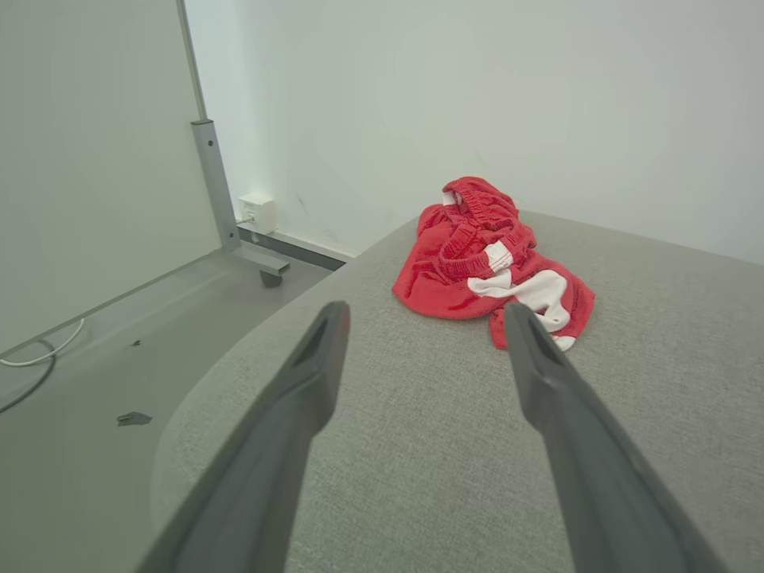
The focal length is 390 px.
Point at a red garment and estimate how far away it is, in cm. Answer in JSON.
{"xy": [473, 265], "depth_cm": 31.8}
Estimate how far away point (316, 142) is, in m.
0.868
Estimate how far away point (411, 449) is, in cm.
23.1
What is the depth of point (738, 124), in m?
0.524
